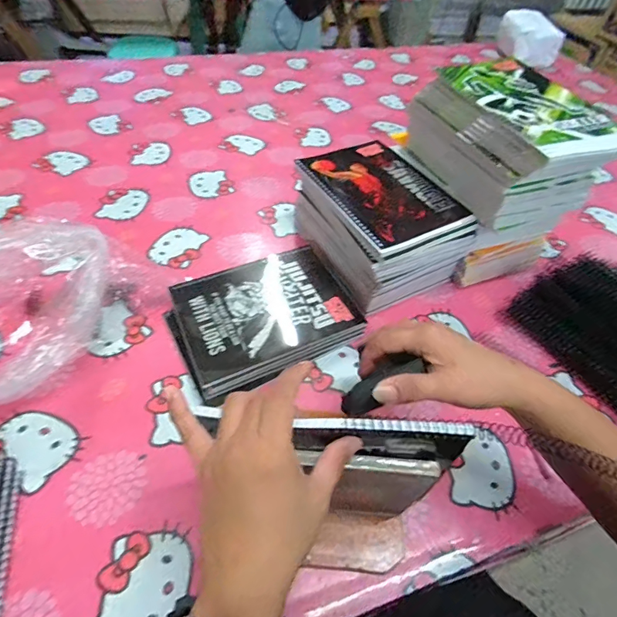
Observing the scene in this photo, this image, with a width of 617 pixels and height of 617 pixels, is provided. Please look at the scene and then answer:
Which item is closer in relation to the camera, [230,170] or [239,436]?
[239,436]

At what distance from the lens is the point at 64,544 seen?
363mm

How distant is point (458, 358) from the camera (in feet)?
1.044

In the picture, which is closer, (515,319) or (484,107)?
(484,107)

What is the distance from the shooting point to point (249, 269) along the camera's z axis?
536mm

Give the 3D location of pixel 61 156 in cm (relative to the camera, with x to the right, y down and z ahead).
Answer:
(-43.7, -27.0, 71.0)

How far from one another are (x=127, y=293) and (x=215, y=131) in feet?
1.453

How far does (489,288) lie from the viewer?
0.573 m

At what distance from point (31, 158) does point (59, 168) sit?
0.069 meters

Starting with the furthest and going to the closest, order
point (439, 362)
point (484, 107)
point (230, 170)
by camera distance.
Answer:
point (230, 170)
point (484, 107)
point (439, 362)

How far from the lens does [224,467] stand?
0.243 m

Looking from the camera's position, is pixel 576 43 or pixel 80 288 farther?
pixel 576 43

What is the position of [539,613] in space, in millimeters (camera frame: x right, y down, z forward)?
(572, 750, 1081)

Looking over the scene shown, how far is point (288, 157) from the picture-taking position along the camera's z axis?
2.532 ft

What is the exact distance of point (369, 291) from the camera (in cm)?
50.6

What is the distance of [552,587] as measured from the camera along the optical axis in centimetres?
109.3

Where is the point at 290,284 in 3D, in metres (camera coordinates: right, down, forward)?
(-0.023, -0.032, 0.522)

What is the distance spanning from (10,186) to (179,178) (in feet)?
0.848

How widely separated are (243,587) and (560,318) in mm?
479

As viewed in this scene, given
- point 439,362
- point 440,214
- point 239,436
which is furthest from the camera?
point 440,214

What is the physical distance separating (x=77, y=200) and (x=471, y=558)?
0.690 metres

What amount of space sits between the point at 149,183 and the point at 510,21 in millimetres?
1187

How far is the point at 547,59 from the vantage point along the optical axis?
3.750ft
